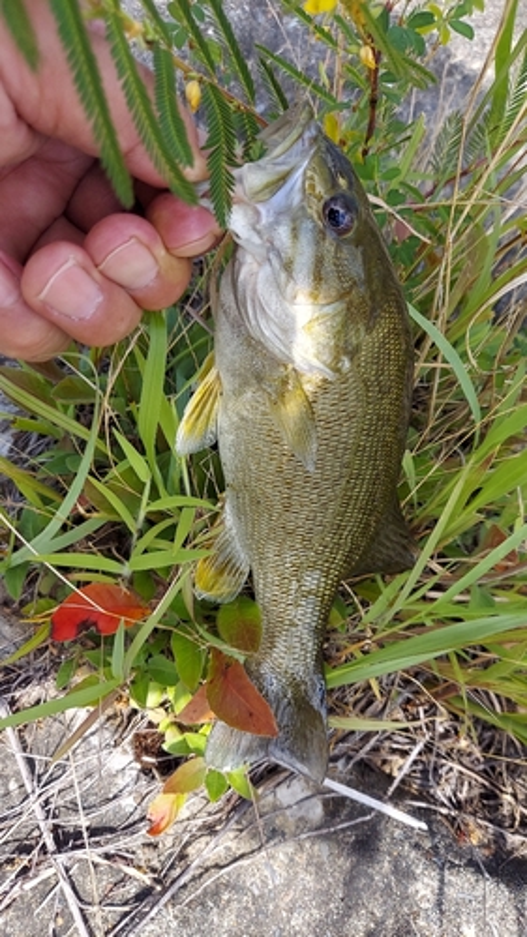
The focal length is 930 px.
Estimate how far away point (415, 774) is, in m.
0.457
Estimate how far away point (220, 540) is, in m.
0.383
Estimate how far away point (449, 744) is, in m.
0.459
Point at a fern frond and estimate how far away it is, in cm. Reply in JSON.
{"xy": [220, 150], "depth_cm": 27.6}
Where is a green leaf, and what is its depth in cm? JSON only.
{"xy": [452, 362], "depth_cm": 35.2}
